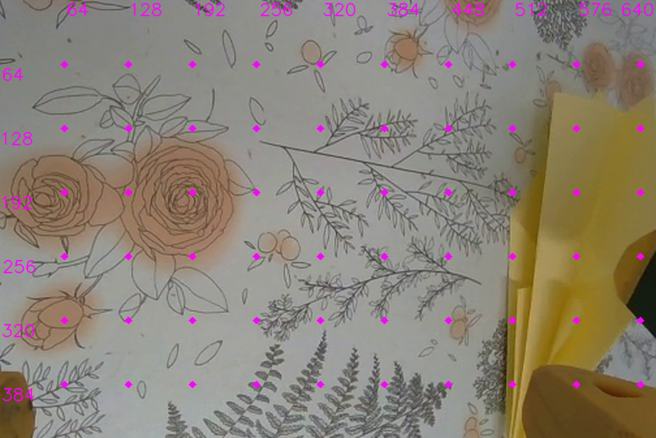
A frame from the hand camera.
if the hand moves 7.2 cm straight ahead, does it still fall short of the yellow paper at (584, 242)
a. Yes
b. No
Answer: a.
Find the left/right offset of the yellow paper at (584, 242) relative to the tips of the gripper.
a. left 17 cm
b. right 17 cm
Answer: b.
